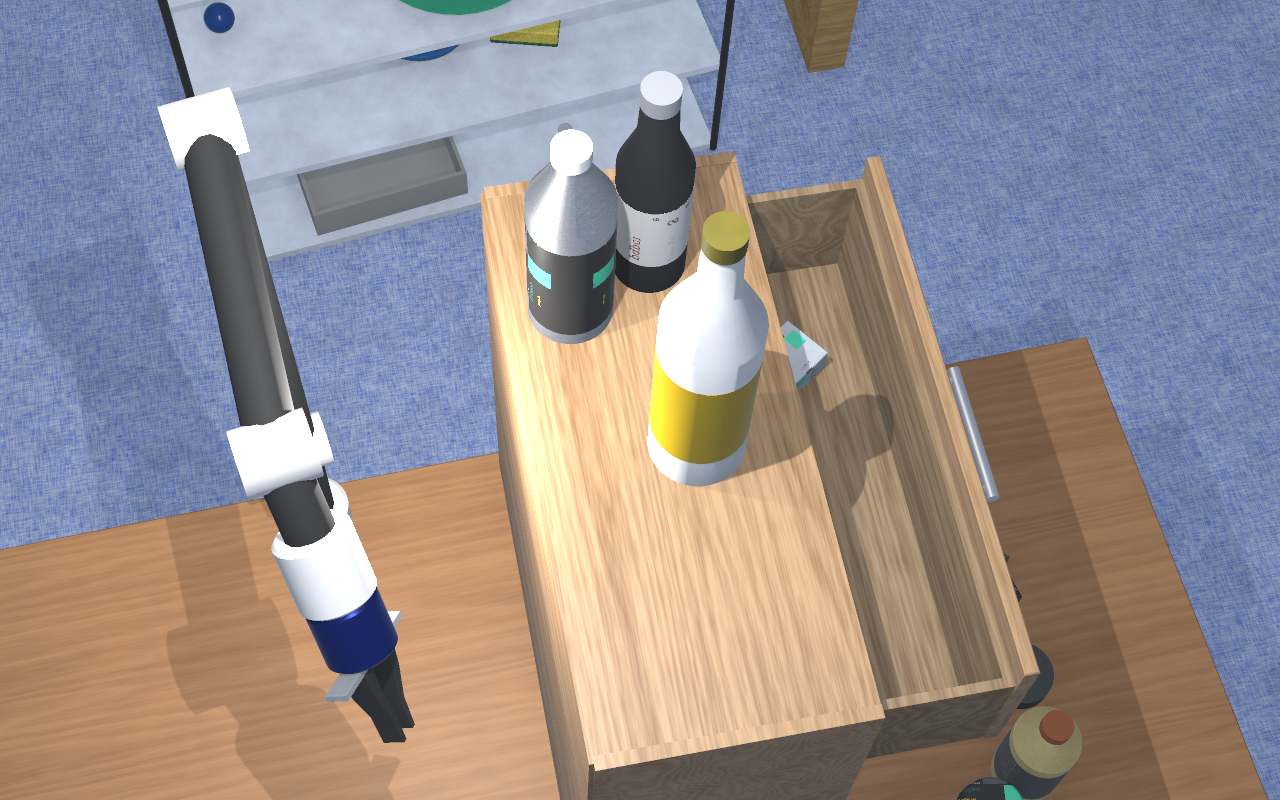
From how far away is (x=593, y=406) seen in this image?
4.809 ft

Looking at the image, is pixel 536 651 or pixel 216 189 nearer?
pixel 216 189

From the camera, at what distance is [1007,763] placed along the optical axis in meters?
1.82

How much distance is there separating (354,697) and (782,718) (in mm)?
342

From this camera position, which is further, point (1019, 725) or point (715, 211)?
point (1019, 725)

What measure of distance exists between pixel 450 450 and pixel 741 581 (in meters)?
1.51

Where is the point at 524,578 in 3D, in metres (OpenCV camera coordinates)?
(-0.114, 0.176, 1.856)

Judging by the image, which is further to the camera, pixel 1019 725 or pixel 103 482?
pixel 103 482

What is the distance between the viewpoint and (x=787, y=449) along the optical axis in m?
1.46

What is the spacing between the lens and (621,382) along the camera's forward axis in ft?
4.84

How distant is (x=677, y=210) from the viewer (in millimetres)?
1418

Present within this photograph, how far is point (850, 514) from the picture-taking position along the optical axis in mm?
1614

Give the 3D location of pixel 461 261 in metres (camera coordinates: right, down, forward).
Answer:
(-0.287, -0.223, 3.025)

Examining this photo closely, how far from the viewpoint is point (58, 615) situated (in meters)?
1.92

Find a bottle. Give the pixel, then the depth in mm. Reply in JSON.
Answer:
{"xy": [708, 361], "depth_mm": 1268}

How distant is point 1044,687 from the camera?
190.0 centimetres

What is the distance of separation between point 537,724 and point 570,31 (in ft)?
4.62

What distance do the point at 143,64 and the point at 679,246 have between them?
1.97 m
